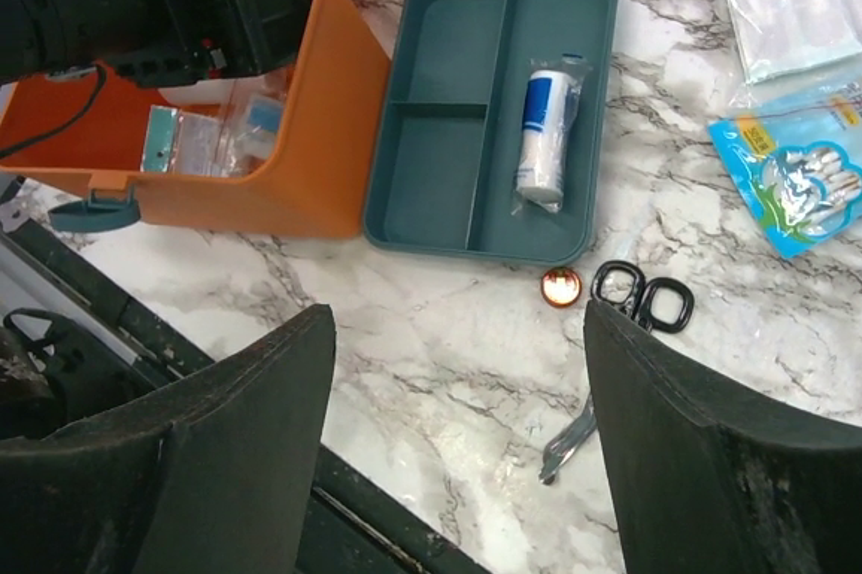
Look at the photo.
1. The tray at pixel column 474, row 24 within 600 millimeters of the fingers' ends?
Yes.
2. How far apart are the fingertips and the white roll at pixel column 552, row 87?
Approximately 26.9 centimeters.
